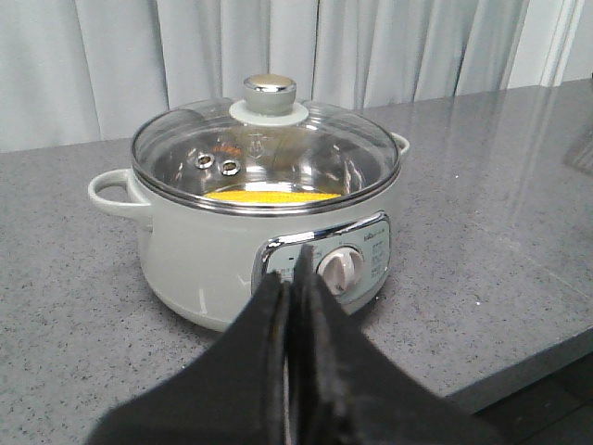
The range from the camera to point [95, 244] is 51.0 centimetres.
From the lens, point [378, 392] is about 6.6 centimetres away.
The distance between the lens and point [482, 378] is 36.3 centimetres.
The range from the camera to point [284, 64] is 85.7 centimetres.
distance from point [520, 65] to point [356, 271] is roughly 102.5 centimetres
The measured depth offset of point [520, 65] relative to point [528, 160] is 39.6 centimetres.
